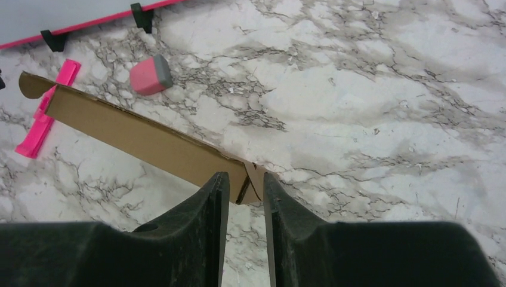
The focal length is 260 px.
Question: If this photo were flipped horizontally, which side would the pink eraser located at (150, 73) be on, right or left?
Answer: right

Question: If you stood in front of the camera looking at it, would the pink eraser be on your left?
Answer: no

